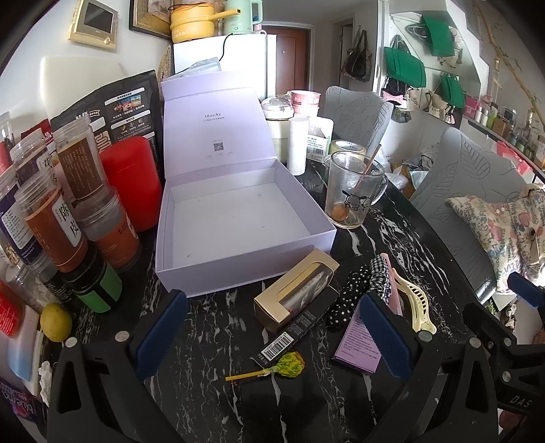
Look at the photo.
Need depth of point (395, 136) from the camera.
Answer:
177 cm
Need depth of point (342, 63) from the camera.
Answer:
212 cm
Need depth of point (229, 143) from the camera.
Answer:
38 cm
